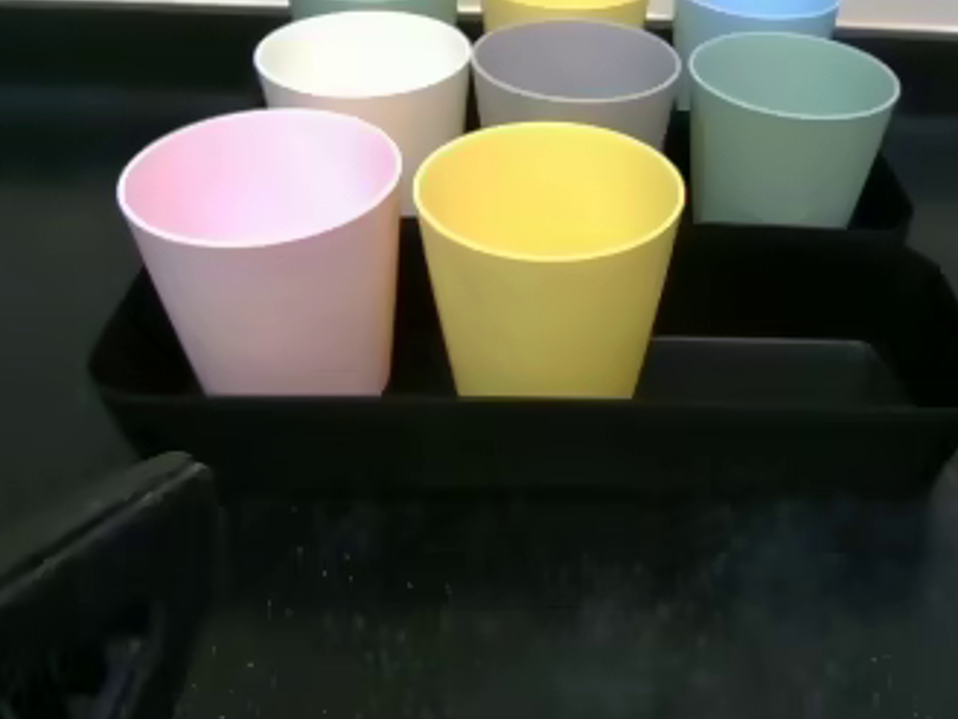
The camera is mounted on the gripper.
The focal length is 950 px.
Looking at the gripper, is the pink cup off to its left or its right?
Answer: left
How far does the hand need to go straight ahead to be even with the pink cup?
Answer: 13.6 cm
